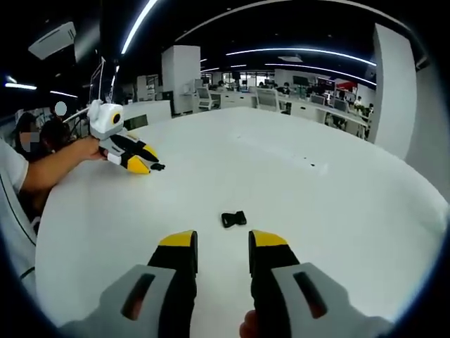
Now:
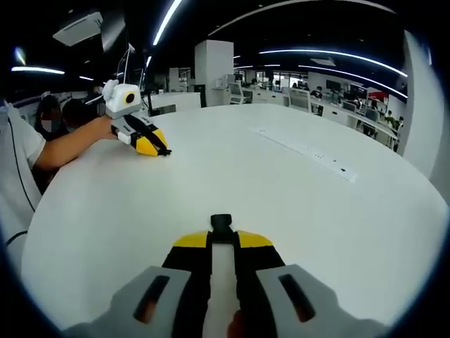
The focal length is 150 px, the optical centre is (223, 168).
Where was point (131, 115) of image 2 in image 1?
[117, 135]
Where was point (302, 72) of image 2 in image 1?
[269, 70]
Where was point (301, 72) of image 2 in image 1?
[267, 70]
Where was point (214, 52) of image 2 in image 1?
[181, 57]
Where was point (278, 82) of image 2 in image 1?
[245, 82]
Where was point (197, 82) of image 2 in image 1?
[165, 88]
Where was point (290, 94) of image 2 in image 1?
[258, 94]
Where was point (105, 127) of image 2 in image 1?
[91, 148]
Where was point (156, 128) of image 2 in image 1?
[144, 144]
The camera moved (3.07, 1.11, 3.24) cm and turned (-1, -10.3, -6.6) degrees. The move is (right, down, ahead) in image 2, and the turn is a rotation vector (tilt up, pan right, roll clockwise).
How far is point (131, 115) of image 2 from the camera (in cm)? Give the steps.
Match in image 1: (117, 135)
Lens distortion: too large to triangulate
Estimated depth ~ 27.2 cm
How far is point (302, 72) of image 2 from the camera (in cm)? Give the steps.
Match in image 1: (269, 70)
Lens distortion: too large to triangulate
Estimated depth ~ 403.1 cm
